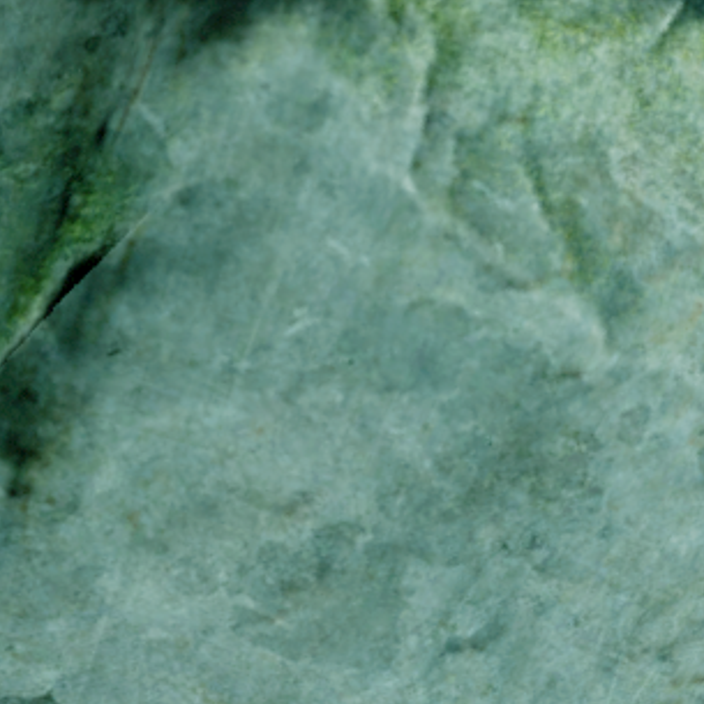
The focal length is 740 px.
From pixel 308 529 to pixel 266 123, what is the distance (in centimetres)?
47

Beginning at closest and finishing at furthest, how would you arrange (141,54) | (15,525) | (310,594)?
(141,54) < (15,525) < (310,594)

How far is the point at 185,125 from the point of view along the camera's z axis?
2.35ft

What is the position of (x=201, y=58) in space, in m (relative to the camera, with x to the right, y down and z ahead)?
(-0.15, -0.30, 0.70)

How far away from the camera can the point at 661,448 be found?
93 centimetres

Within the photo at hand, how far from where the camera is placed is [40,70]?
76 cm

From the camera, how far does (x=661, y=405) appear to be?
2.99ft

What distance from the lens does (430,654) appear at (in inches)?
39.1

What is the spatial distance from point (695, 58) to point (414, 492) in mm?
594

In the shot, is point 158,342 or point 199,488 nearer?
point 158,342

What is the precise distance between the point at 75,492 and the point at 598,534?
2.01 ft

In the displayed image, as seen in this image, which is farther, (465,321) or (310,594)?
(310,594)

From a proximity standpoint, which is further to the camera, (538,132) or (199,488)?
(199,488)

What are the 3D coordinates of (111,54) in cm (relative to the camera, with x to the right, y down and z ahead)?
(-26, -32, 74)

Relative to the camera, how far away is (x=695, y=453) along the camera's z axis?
0.95 meters

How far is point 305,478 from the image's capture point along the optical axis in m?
0.88

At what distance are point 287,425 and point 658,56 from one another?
0.59 metres

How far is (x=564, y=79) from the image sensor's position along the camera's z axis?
2.61ft

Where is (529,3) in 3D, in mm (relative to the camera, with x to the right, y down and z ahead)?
(196, -383, 777)

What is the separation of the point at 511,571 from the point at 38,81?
796 mm

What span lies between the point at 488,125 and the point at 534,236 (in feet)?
0.43

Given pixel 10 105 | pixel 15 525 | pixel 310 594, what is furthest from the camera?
pixel 310 594

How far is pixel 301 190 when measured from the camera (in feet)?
2.43
